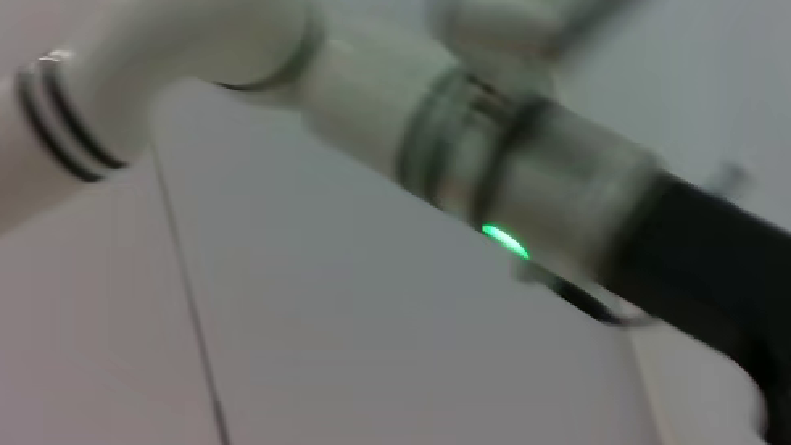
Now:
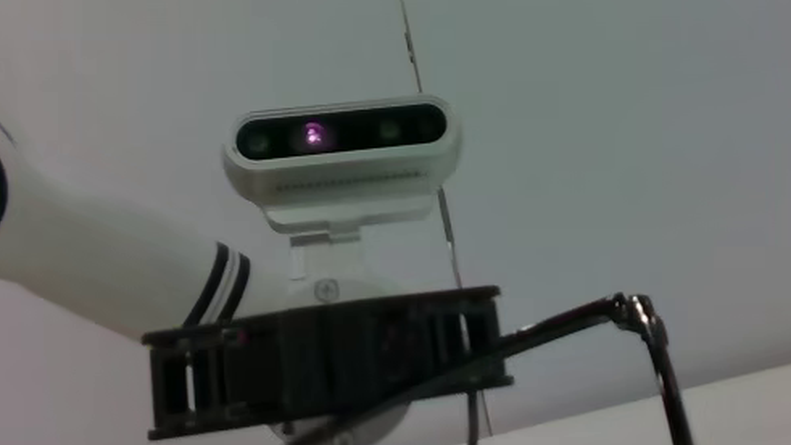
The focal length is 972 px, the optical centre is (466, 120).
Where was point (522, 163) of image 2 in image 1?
[300, 371]
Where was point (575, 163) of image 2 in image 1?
[351, 365]
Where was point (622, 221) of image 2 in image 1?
[401, 418]
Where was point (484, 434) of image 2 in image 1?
out of view
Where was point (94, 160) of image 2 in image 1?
out of view
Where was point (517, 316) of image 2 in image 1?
out of view
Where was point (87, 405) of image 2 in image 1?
out of view
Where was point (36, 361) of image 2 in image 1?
out of view
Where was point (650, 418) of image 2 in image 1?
out of view
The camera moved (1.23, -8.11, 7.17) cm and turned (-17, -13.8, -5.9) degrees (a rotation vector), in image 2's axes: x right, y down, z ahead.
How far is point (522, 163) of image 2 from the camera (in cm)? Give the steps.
Same point in image 1: (300, 371)
Lens distortion: small
Corrected for the turn = (300, 371) rotated by (17, 13.8, 5.9) degrees = (529, 69)
Disparity in y = 69 − 163 = -94 px
Pixels from centre = 69 − 120 = -51 px
Depth = (focal length × move down − pixels from centre × move ahead) / disparity = (972 × (-8.11) − (-51) × 7.17) / (-94) = (-7882.92 − (-365.67)) / (-94) = -7517.25 / (-94) = 80.0 cm
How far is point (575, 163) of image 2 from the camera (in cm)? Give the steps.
Same point in image 1: (351, 365)
Lens distortion: small
Corrected for the turn = (351, 365) rotated by (17, 13.8, 5.9) degrees = (578, 70)
Disparity in y = 70 − 163 = -93 px
Pixels from centre = 70 − 120 = -50 px
Depth = (focal length × move down − pixels from centre × move ahead) / disparity = (972 × (-8.11) − (-50) × 7.17) / (-93) = (-7882.92 − (-358.5)) / (-93) = -7524.42 / (-93) = 80.9 cm
